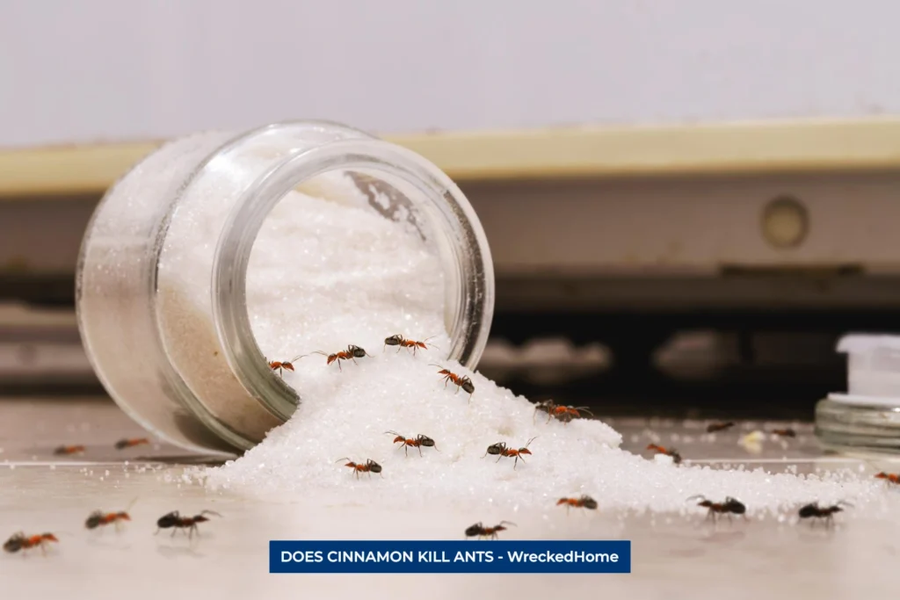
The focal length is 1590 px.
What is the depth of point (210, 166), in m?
0.32
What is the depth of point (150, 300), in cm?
31.0
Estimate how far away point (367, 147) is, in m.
0.31
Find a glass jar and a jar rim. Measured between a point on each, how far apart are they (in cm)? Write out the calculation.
Glass jar: at (216, 337), depth ~ 30.3 cm
Jar rim: at (272, 194), depth ~ 30.4 cm
Difference across the image ~ 2.9 cm
Depth difference = 30.4 - 30.3 = 0.1 cm
Distance = sqrt(difference across the image**2 + depth difference**2) = sqrt(2.9**2 + 0.1**2) = 2.9 cm
